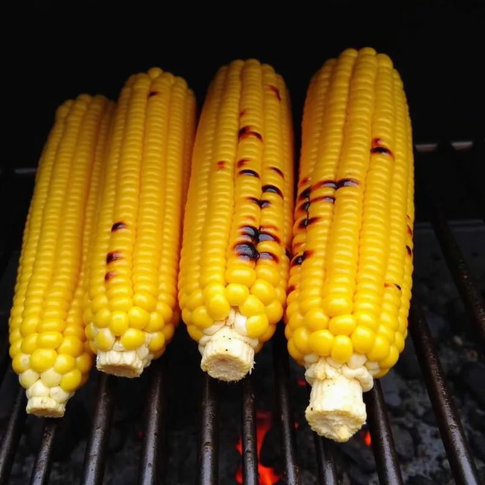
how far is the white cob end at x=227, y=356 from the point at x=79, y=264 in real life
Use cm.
approximately 11.4 cm
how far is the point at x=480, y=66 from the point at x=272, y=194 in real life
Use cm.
approximately 21.3 cm
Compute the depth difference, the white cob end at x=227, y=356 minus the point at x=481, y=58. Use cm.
approximately -17.0 cm
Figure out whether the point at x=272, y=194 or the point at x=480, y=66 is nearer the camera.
the point at x=272, y=194
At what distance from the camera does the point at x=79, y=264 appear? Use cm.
approximately 50.8 cm
